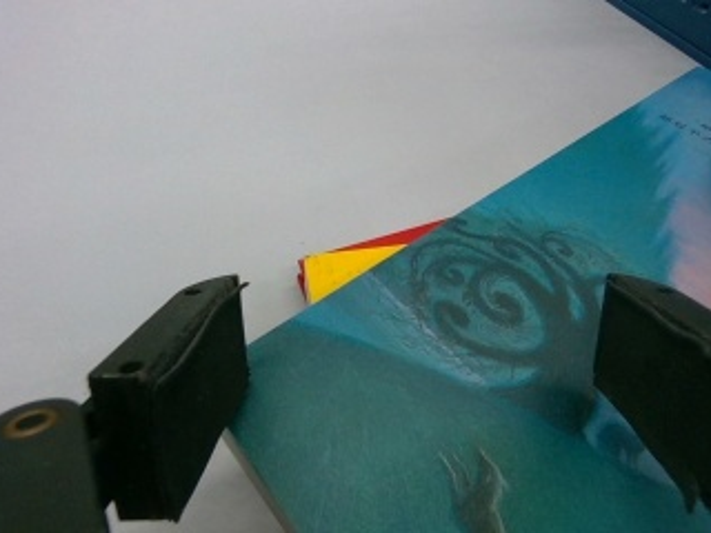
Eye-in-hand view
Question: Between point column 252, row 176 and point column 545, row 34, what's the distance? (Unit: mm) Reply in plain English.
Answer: From point column 252, row 176 to point column 545, row 34 it is 232 mm.

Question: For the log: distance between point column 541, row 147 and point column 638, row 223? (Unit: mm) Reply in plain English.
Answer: Measured in 3D, the distance from point column 541, row 147 to point column 638, row 223 is 110 mm.

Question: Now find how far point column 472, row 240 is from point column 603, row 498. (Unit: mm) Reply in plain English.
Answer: Taking depth into account, point column 603, row 498 and point column 472, row 240 are 69 mm apart.

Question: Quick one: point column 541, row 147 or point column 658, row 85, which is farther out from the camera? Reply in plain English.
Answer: Of the two, point column 658, row 85 and point column 541, row 147, the farther is point column 658, row 85.

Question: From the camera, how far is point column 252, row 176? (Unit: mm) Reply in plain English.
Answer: The z-distance from the camera to point column 252, row 176 is 215 mm.

